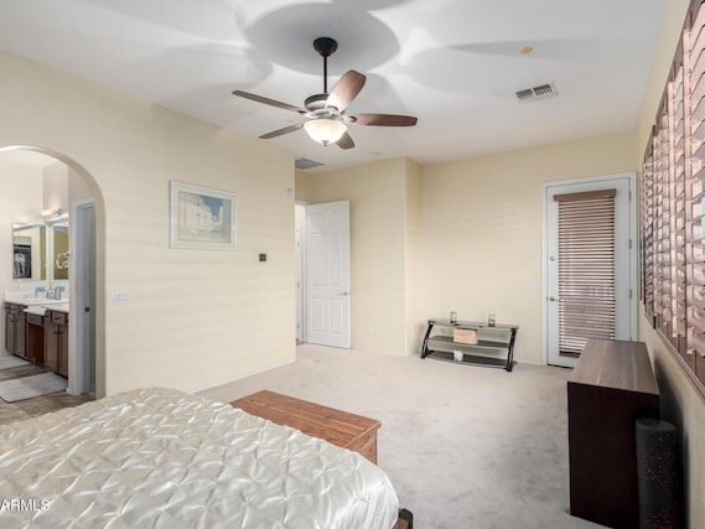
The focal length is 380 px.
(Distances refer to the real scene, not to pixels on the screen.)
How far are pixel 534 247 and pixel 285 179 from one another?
3364 millimetres

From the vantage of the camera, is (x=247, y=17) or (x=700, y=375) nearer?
(x=700, y=375)

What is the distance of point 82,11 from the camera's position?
2268 mm

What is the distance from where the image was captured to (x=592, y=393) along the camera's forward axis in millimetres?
1867

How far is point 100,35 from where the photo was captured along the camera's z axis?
250 cm

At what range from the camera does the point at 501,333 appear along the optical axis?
199 inches

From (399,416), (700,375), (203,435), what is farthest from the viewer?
(399,416)

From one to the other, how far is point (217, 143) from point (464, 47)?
2698 mm

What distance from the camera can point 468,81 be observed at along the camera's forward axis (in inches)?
122

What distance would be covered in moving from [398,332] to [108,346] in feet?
11.5

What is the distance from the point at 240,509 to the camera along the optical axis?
1.09m

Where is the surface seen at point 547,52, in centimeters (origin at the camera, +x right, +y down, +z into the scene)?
(140, -153, 269)

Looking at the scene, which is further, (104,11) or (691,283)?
(104,11)

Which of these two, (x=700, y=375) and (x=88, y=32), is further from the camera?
(x=88, y=32)

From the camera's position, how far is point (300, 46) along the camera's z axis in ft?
8.55

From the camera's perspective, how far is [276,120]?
3945 mm

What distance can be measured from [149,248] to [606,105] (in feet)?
15.0

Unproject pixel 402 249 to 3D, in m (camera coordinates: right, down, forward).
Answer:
(0.71, -0.21, 5.33)

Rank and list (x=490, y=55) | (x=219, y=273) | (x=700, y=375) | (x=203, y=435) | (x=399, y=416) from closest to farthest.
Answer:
(x=700, y=375) → (x=203, y=435) → (x=490, y=55) → (x=399, y=416) → (x=219, y=273)

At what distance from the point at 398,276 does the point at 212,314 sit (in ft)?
8.36

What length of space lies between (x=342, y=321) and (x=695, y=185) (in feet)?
16.4

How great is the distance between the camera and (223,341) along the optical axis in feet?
13.6

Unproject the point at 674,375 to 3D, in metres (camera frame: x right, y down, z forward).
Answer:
(1.61, 0.56, 1.85)
